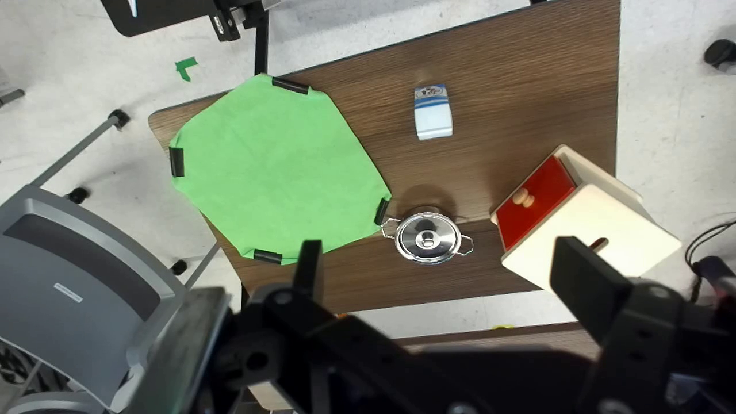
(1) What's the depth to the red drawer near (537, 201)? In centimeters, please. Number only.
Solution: 54
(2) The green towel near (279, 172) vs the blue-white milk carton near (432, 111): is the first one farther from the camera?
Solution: yes
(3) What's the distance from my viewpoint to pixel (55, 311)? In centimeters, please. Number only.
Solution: 96
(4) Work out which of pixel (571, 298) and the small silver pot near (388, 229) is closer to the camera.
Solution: pixel (571, 298)
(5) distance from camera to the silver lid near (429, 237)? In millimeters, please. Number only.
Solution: 666
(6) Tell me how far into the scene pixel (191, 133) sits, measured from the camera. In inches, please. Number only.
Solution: 24
